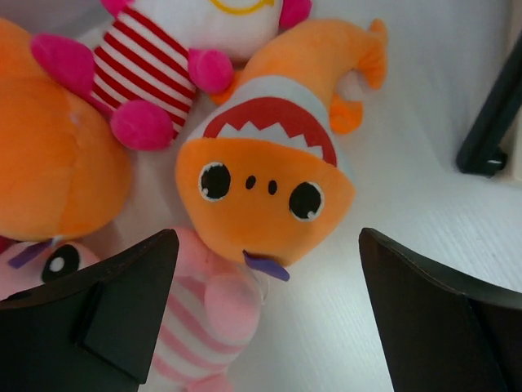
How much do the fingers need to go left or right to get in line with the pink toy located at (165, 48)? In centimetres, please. 7.3 centimetres left
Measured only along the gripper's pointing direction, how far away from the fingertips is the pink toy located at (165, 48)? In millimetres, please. 143 millimetres
